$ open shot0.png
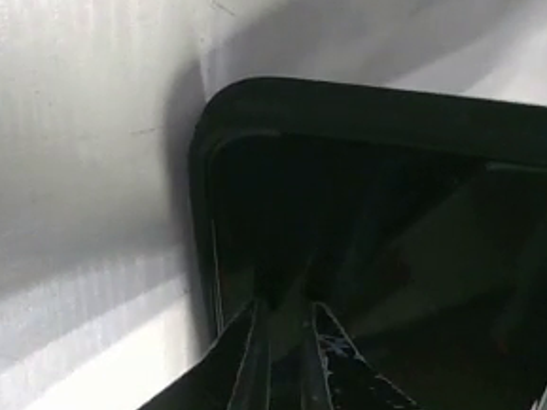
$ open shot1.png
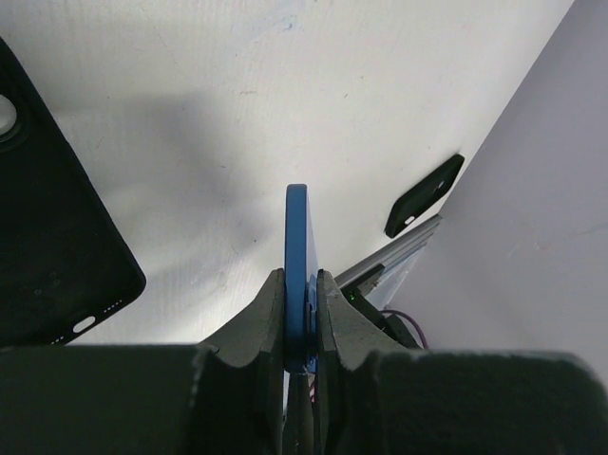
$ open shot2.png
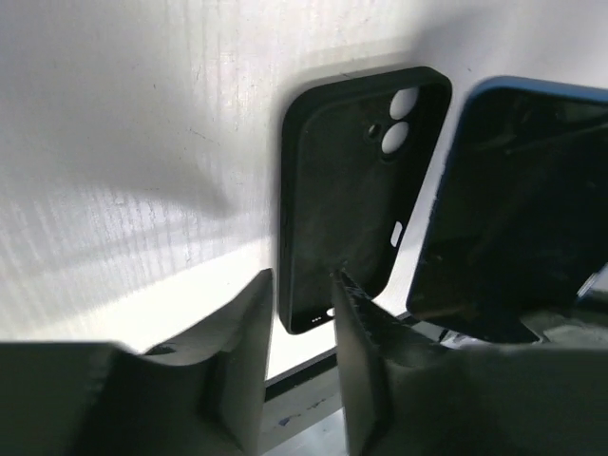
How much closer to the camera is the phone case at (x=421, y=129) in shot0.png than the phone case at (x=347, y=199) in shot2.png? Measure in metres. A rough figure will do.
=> 0.06 meters
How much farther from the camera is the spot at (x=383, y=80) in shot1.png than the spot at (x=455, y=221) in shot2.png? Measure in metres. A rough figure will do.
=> 0.10 meters
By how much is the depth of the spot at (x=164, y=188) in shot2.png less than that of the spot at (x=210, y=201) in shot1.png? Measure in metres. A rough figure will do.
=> 0.10 meters
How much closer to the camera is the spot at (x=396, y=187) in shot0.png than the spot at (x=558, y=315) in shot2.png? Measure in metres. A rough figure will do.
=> 0.05 meters
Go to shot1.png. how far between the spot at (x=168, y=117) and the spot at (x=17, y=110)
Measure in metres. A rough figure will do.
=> 0.06 meters
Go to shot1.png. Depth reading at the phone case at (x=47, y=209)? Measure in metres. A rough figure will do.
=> 0.15 meters
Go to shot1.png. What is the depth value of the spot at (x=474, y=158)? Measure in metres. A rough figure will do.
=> 0.65 meters
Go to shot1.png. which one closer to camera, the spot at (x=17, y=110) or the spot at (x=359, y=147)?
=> the spot at (x=17, y=110)
